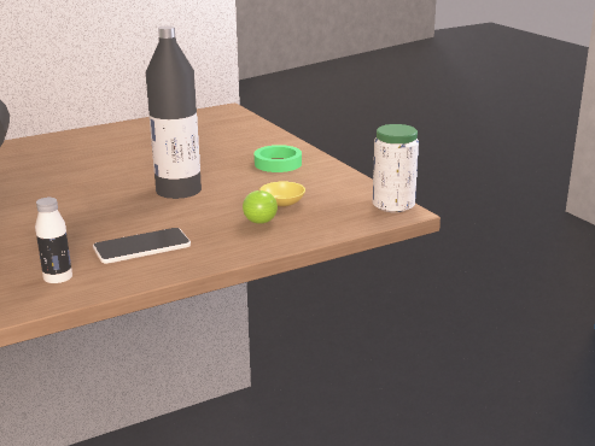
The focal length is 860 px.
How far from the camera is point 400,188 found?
154.8cm

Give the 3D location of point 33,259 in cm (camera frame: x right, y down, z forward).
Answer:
(-43.1, 6.0, 141.1)

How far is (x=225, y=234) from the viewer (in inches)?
58.82

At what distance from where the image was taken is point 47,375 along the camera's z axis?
223.5 cm

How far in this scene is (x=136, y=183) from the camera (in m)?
1.72

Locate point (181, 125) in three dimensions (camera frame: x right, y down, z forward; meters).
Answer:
(-0.212, -0.177, 1.590)

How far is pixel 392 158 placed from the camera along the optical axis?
5.006 ft

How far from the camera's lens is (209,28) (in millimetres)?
2120

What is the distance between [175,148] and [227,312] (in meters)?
0.93

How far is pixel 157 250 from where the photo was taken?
142.4cm

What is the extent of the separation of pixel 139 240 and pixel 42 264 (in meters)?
0.18

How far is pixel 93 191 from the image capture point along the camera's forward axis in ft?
5.52

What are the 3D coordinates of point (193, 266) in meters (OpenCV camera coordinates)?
(-0.166, 0.070, 1.382)

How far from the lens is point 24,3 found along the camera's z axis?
6.196ft

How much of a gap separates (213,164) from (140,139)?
0.24 m

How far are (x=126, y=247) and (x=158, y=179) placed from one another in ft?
0.81
